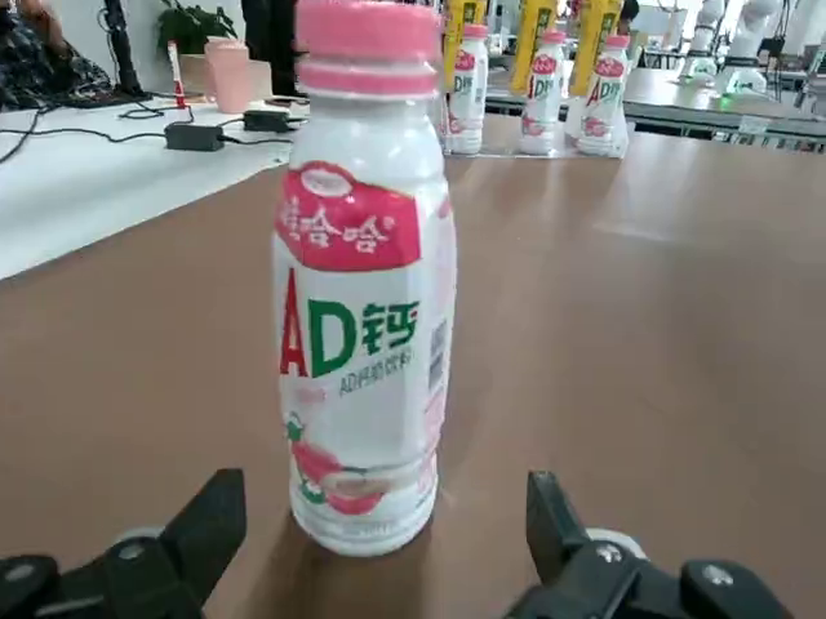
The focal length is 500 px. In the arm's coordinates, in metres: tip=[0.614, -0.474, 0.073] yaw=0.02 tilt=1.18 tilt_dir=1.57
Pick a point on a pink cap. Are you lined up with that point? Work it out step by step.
Pink cap: pixel (371, 44)
Where the gripper would land if lowered vertically: (385, 612)
Error right in the image ≈ -0.008 m
Error up in the image ≈ 0.032 m
Image right, in the arm's axes = (cos(yaw), sin(yaw)) = (cos(0.02), sin(0.02)) = (1.000, 0.020)
Image up, in the arm's axes = (-sin(yaw), cos(yaw)) = (-0.020, 1.000)
Move = error right × image right + error up × image up = -0.008 × (1.000, 0.020) + 0.032 × (-0.020, 1.000) = (-0.009, 0.032) m
New position = tip + move = (0.614, -0.474) + (-0.009, 0.032) = (0.605, -0.442) m
Length of the move = √((-0.009)² + 0.032²) = 0.033 m
Lined up (within 0.02 m)? 0.033 ≥ 0.02, so no
